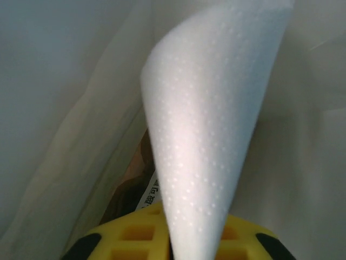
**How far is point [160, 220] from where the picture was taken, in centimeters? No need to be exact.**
About 7 centimeters.

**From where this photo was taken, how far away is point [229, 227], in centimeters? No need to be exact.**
Depth: 7 centimeters.

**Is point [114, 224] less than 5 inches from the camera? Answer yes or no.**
Yes.

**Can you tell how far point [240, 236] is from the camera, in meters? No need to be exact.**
Roughly 0.06 meters.

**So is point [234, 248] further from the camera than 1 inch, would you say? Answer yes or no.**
Yes.

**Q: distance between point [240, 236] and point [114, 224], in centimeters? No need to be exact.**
The distance is about 4 centimeters.

